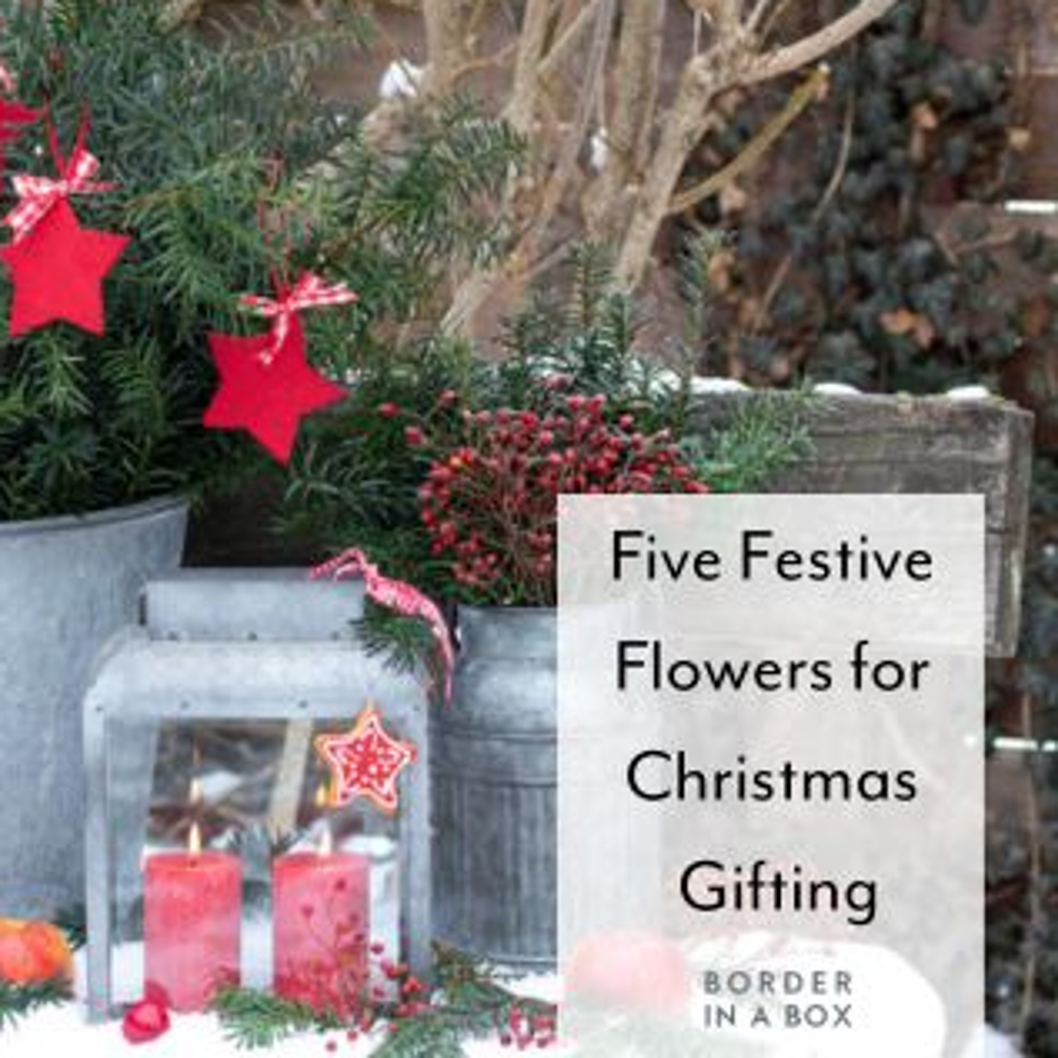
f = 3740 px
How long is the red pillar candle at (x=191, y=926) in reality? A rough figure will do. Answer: Estimated 0.1 metres.
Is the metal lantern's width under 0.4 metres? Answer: yep
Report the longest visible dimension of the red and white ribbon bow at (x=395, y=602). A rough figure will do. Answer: Around 0.1 metres long.
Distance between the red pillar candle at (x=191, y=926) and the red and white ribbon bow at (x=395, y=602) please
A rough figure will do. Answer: Close to 0.2 metres.
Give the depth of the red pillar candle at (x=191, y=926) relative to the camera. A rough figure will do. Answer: About 2.2 metres.
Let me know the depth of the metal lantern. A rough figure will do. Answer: Depth: 2.2 metres.
